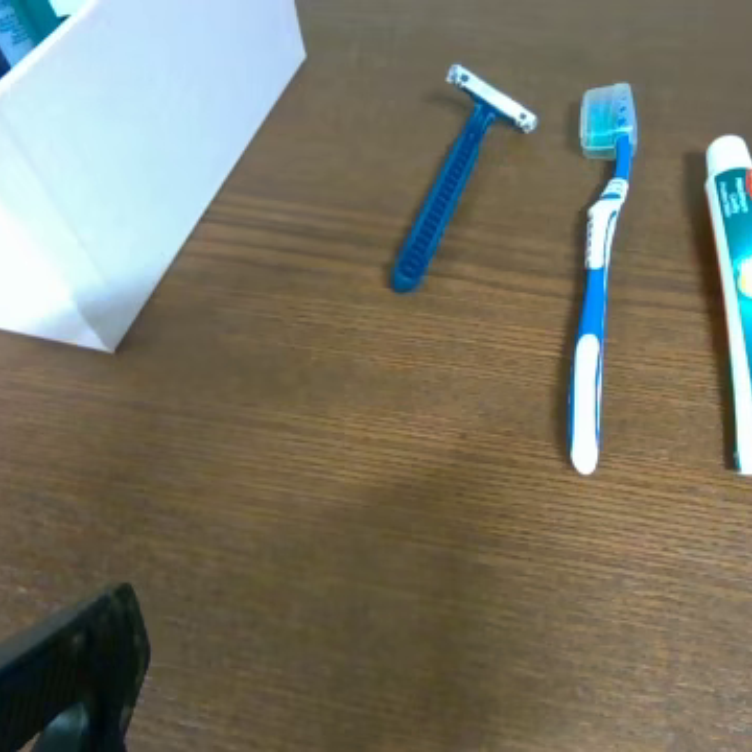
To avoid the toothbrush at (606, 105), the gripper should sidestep left.
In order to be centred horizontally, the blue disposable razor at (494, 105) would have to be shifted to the left.
